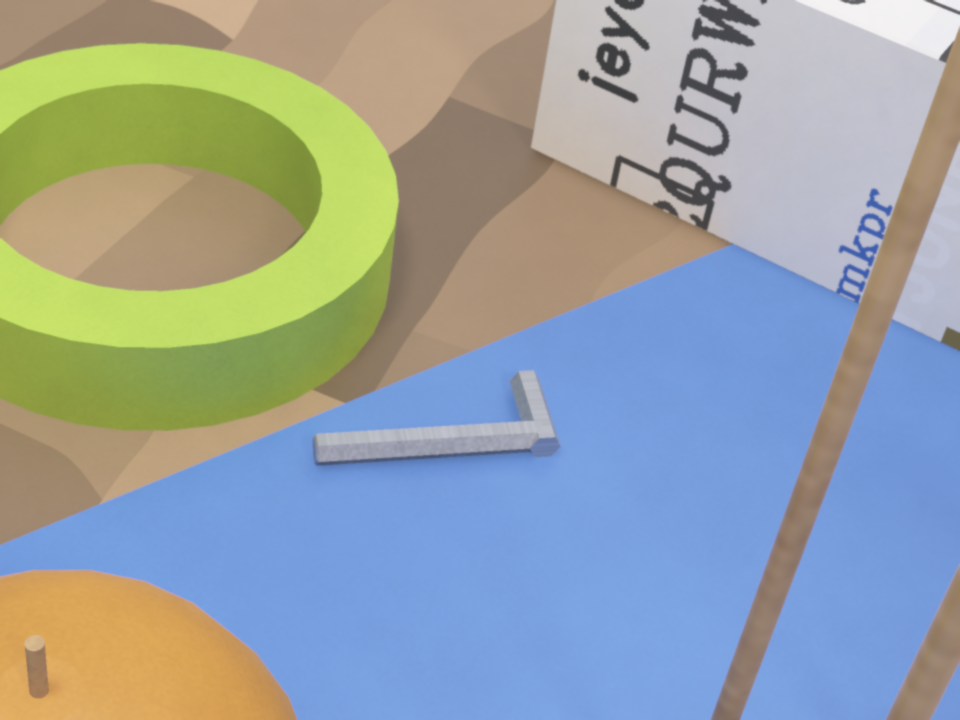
Prompt: How distant is the hex key at (451, 438) from the spot at (544, 35) in mm? Reply in plain English.
Response: I get 174 millimetres.

Prompt: Find the depth of the spot at (479, 83). Use mm. Reply in plain English.
Response: Roughly 472 millimetres from the viewpoint.

Prompt: the spot at (790, 519) further from lens than the spot at (172, 295)
True or false?
Response: False.

Prompt: Distance of the hex key at (451, 438) from the lens in mm? Reply in plain English.
Response: The hex key at (451, 438) sits about 361 millimetres away.

Prompt: what's the real distance the spot at (120, 614) to the spot at (479, 83)
Use mm. Reply in plain English.
Response: Approximately 263 millimetres.

Prompt: Work out which of the spot at (120, 614) and the spot at (143, 397) is closer to the camera. Reply in plain English.
Response: The spot at (120, 614), by the look of it.

